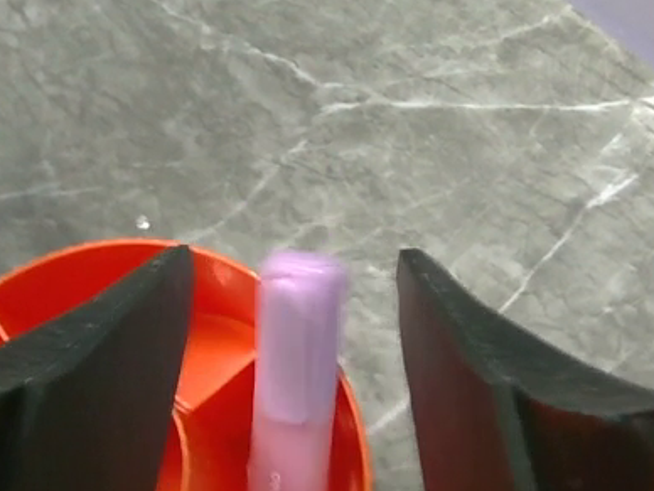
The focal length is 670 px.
(1) In this picture, how far from the camera is the surface at column 295, row 226?
Solution: 12.8 in.
(2) Depth of the surface at column 299, row 336 from the viewer?
Solution: 6.9 in.
(3) the depth at the surface at column 179, row 264?
Solution: 5.4 in.
(4) Estimate, in the real 3D scene, the distance from the surface at column 295, row 226 to the surface at column 179, row 264.
Solution: 7.5 in.
(5) What is the distance between the camera and the surface at column 157, row 321?
Solution: 4.7 in.
(6) What depth would a depth sensor at the camera report for the surface at column 388, row 365?
Solution: 11.6 in.
(7) Determine the additional camera distance of the surface at column 192, row 154 over the surface at column 280, row 316.
Solution: 6.8 in.
(8) How far apart are the surface at column 280, row 316 and the surface at column 388, row 365 in real space, point to point?
Solution: 5.1 in.
